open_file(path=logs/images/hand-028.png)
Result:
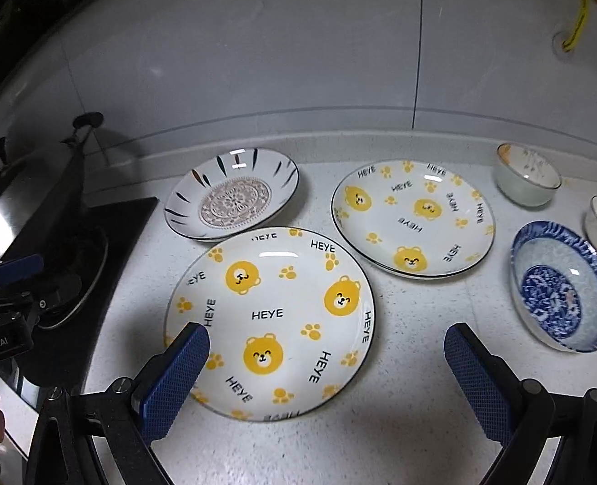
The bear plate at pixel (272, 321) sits 250 mm from the camera.
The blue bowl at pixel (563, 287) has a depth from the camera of 211 mm.
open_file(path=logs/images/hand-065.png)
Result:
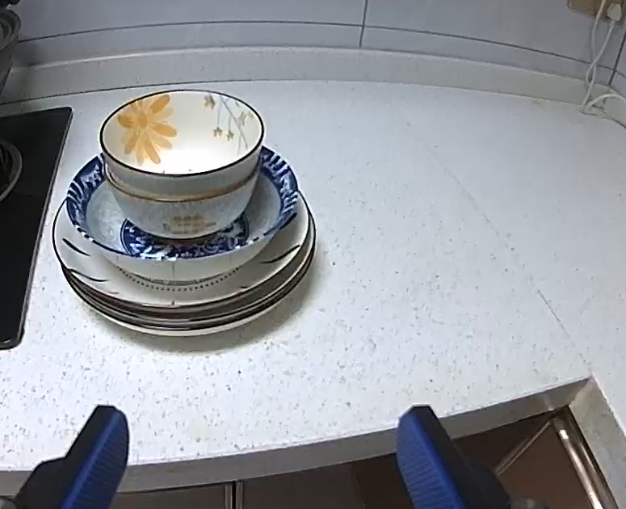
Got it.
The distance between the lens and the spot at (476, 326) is 381 mm.
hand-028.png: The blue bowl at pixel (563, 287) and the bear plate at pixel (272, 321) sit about 327 mm from each other.
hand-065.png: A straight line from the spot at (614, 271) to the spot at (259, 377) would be 393 mm long.
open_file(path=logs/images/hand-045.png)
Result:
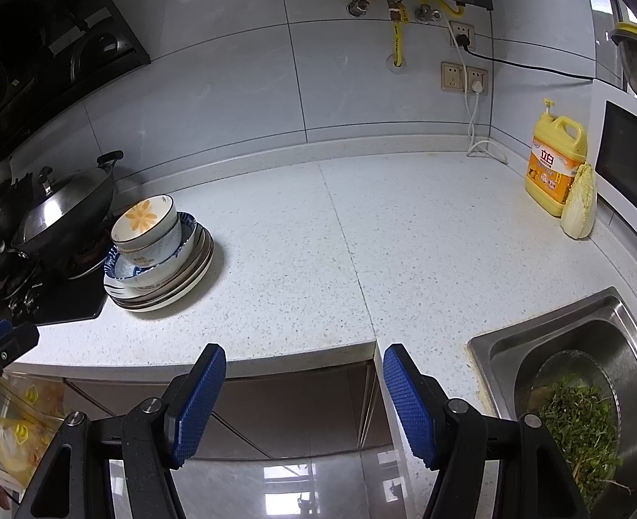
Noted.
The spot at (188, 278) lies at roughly 365 mm from the camera.
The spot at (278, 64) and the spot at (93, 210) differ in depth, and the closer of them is the spot at (93, 210).
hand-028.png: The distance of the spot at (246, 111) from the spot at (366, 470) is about 454 mm.
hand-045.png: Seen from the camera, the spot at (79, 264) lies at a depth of 478 mm.
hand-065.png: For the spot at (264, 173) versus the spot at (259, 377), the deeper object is the spot at (264, 173).
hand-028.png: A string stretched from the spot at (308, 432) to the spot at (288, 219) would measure 243 mm.
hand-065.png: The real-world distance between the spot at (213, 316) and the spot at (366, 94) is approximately 481 mm.
